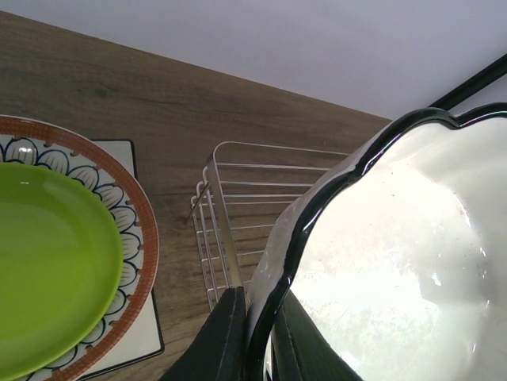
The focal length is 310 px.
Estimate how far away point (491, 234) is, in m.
0.130
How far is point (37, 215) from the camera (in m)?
0.241
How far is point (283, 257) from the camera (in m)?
0.079
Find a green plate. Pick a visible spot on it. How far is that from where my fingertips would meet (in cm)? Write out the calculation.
Where the fingertips would meet: at (258, 306), depth ≈ 9.5 cm
Green plate: at (60, 244), depth ≈ 24.2 cm
Forward = object depth - fingertip depth = 24.2 - 9.5 = 14.7 cm
Right of the fingertips ≈ -15.5 cm
Down from the fingertips ≈ 0.5 cm
Distance = sqrt(forward^2 + right^2 + down^2) = sqrt(14.7^2 + (-15.5)^2 + 0.5^2) = 21.4 cm
